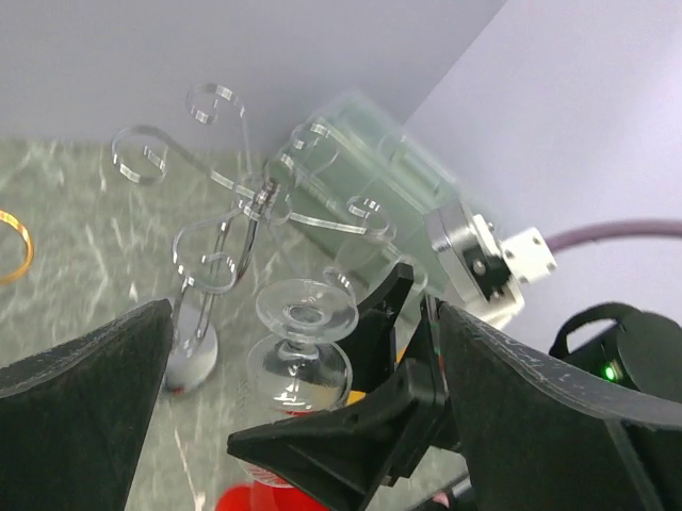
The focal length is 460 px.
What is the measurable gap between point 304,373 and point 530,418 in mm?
179

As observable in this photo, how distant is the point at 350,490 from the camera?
24.4 centimetres

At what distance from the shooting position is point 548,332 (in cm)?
88.4

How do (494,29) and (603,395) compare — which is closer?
(603,395)

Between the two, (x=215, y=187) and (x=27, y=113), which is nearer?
(x=27, y=113)

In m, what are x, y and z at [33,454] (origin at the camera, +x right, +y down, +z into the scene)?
(-0.054, 0.035, 0.077)

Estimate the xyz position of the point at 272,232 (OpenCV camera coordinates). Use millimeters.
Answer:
(-125, -41, 831)

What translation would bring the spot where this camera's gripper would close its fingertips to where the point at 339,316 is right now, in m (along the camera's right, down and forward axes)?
(0.011, 0.015, 0.103)

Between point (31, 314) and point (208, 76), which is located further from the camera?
point (208, 76)

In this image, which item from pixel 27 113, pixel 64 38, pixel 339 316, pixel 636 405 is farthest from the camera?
pixel 27 113

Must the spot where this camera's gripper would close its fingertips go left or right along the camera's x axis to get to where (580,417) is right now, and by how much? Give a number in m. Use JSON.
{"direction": "right", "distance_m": 0.047}

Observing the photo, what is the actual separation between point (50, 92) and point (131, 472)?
27.66 inches

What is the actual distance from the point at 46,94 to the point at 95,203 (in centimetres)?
16.8

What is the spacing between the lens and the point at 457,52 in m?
0.969

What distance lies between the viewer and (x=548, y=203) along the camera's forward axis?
0.865 m

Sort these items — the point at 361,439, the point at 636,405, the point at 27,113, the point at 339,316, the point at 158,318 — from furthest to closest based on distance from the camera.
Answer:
the point at 27,113, the point at 339,316, the point at 361,439, the point at 158,318, the point at 636,405

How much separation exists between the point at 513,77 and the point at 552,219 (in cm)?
28.5

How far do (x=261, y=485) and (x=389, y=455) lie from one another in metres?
0.270

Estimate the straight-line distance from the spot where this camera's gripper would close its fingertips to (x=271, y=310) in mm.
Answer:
98

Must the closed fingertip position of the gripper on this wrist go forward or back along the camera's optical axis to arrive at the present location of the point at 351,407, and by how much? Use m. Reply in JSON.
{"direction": "forward", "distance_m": 0.078}

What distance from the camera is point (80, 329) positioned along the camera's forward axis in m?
0.568

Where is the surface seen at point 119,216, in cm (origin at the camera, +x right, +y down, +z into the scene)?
(-34.0, -6.0, 69.2)

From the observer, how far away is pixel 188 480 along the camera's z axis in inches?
21.24

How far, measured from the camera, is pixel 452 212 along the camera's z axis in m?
0.234

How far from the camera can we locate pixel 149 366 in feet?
0.423

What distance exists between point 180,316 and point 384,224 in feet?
1.214

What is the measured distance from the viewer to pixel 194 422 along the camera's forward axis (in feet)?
1.908
